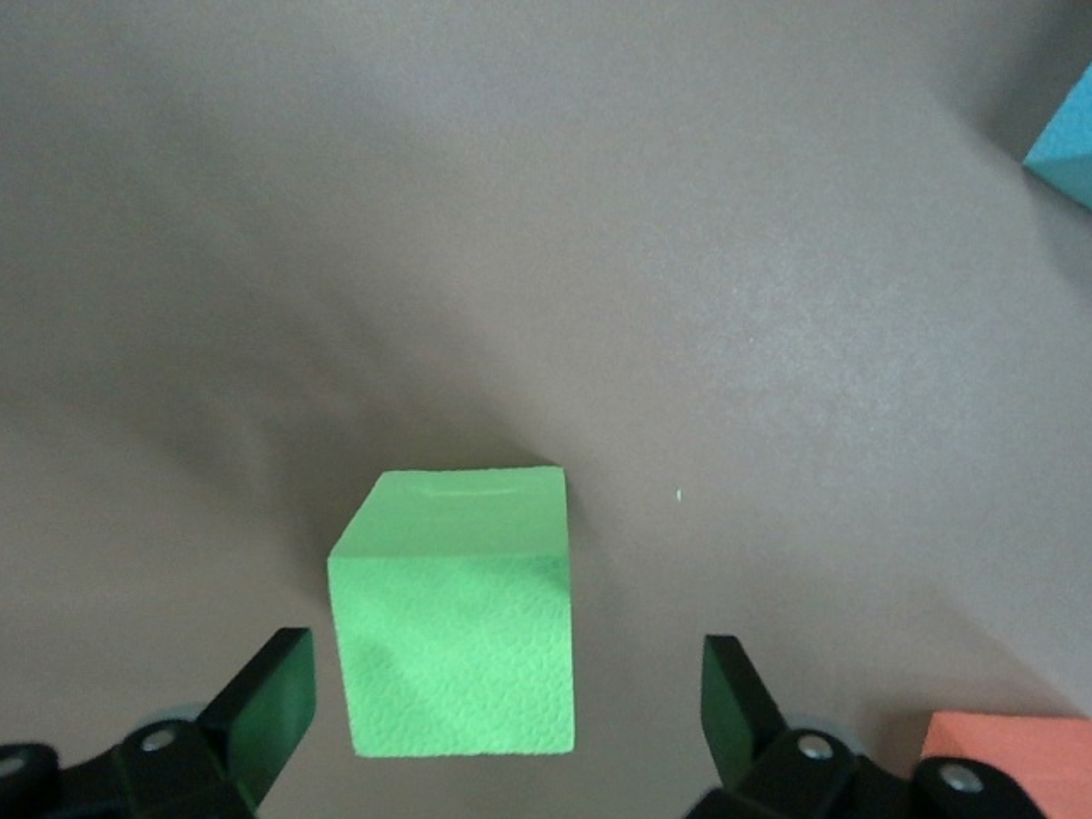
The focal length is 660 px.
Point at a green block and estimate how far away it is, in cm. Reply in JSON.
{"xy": [449, 563], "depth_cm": 15.7}
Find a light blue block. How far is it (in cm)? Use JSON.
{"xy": [1060, 157], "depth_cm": 18.2}
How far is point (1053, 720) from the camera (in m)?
0.24
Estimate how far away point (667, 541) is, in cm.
22.6
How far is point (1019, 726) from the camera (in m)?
0.24
